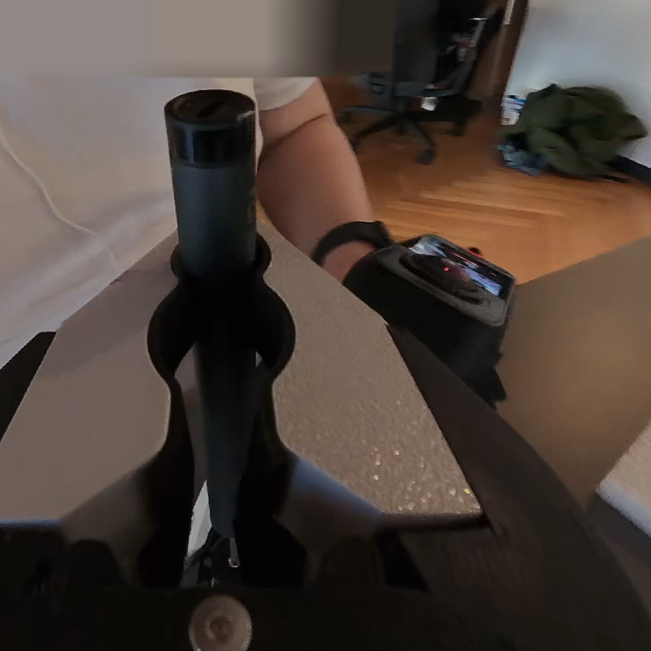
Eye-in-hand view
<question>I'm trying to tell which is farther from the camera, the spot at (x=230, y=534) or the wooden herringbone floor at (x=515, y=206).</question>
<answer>My answer is the wooden herringbone floor at (x=515, y=206).</answer>
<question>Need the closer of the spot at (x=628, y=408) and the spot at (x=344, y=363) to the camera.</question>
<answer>The spot at (x=344, y=363), I think.</answer>
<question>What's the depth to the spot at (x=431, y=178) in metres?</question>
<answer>2.608 metres.</answer>
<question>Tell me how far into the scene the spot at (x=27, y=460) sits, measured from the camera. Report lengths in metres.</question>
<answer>0.067 metres or so.</answer>
